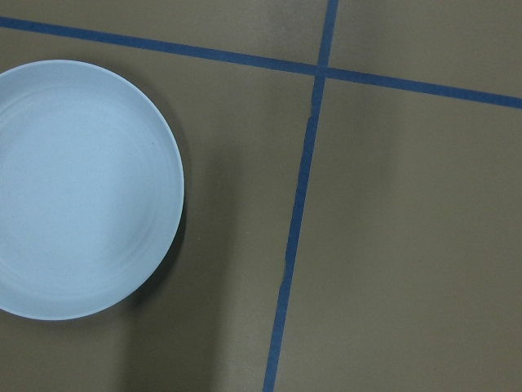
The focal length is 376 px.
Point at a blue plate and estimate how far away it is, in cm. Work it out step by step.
Location: (81, 188)
Edges: (92, 64), (92, 313)
Size in pixels = 313 − 64 = 249 px
Real size ≈ 22.3 cm
Depth = focal length × real size ÷ size in pixels = 376 × 22.3 ÷ 249 = 33.7 cm
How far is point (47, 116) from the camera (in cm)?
35.3
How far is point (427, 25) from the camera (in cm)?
36.2
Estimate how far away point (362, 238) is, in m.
0.355
